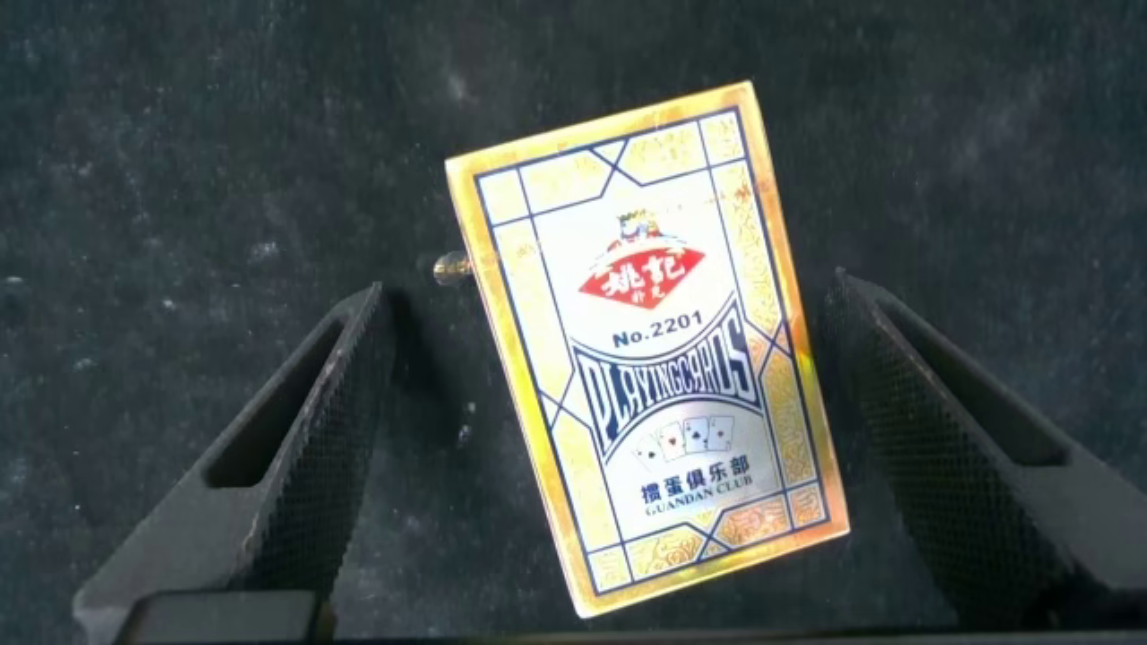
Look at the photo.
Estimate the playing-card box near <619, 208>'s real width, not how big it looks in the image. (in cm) about 6.3 centimetres
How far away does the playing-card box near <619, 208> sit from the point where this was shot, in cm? about 11.5 centimetres
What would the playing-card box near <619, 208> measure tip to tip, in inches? about 3.8 inches
